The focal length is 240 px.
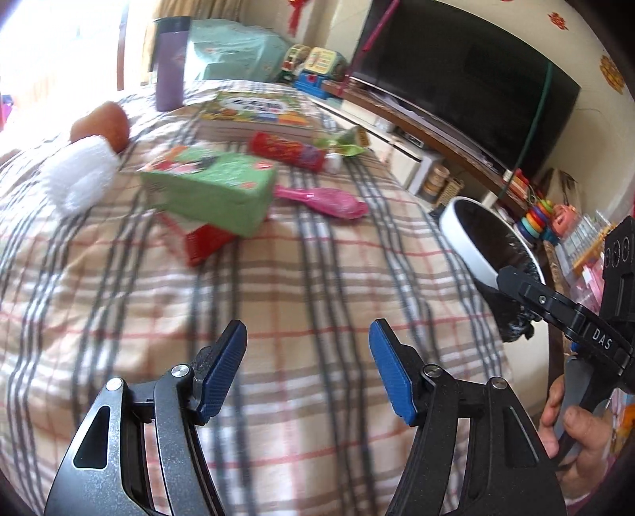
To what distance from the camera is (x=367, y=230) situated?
0.225 m

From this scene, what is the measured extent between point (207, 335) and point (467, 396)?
0.447 feet

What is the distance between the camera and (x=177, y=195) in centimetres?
13.3

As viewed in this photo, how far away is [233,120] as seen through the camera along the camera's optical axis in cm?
28.1

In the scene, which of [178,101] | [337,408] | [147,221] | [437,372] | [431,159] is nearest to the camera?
[437,372]

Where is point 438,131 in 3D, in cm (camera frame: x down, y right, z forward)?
(-63.2, 64.8, 94.4)

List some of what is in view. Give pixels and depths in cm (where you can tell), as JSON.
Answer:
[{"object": "trash bin", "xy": [468, 238]}, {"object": "picture book", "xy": [258, 113], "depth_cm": 31.6}, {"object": "red tube", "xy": [288, 151], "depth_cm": 26.6}, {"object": "green tissue box", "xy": [210, 187], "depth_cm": 12.6}, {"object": "green snack bag", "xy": [343, 145], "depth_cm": 29.6}, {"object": "red packet", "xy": [206, 242], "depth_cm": 15.6}]

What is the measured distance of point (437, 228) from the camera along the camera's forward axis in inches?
10.15

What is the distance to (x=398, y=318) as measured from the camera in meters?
0.176

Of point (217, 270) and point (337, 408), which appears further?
point (217, 270)

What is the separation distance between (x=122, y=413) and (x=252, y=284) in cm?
12.0

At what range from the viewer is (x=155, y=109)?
0.341 m

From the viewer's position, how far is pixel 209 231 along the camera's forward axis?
0.152m

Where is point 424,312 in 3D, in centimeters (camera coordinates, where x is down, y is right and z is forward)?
(4.3, 9.9, 18.4)

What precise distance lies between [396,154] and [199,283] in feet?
3.897

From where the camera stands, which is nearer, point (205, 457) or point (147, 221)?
point (205, 457)

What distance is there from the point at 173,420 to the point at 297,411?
8.6 cm

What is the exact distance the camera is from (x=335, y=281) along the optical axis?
184mm
